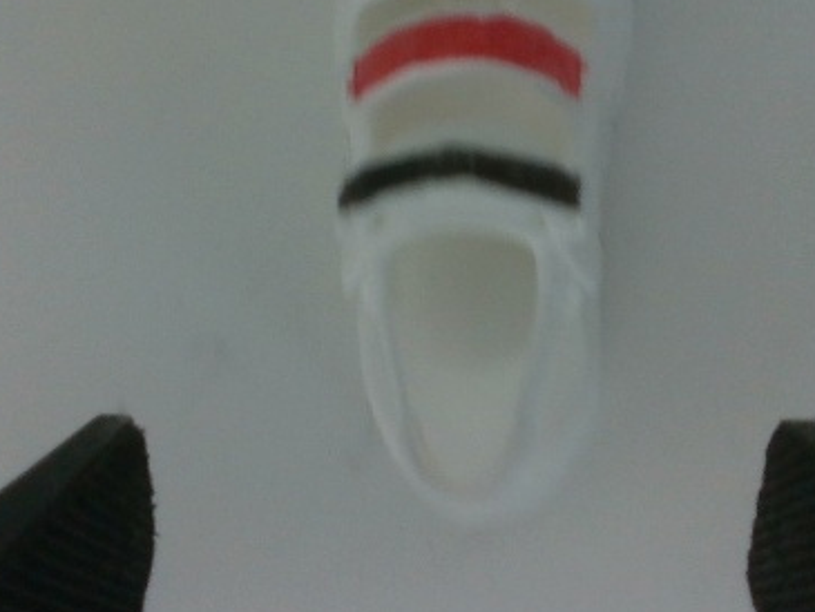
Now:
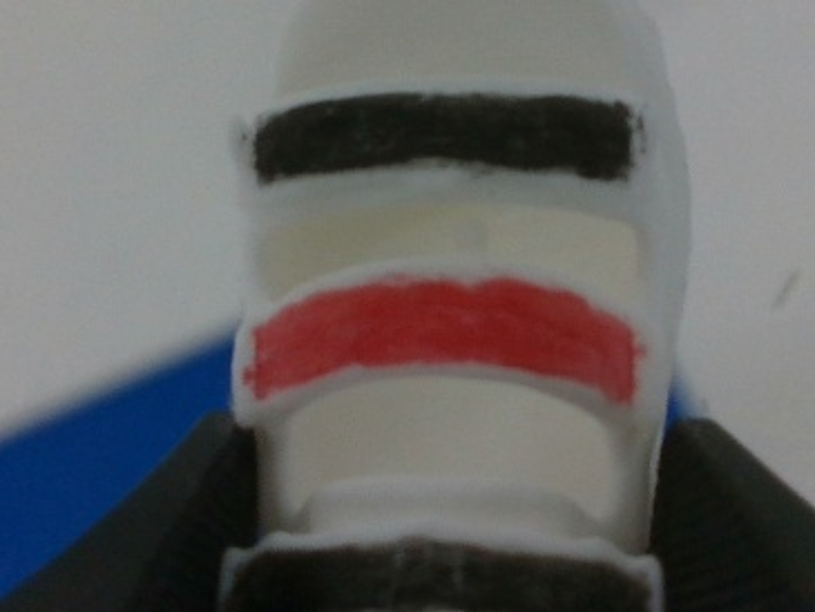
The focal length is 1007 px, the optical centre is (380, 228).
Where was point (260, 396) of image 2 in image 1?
moved
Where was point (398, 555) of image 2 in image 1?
moved
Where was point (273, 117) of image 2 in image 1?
moved
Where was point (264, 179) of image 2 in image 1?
moved
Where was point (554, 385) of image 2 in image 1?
moved
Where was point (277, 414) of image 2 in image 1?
moved
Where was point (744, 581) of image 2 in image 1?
on the gripper
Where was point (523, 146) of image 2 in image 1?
moved
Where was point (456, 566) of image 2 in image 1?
moved
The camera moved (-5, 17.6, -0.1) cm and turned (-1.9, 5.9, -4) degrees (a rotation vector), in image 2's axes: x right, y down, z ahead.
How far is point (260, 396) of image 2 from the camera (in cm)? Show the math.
Match in image 1: it moved, so can't triangulate
Estimated depth ≈ 10.4 cm
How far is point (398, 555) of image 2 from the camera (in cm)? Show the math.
Match in image 1: it moved, so can't triangulate
Estimated depth ≈ 8.8 cm
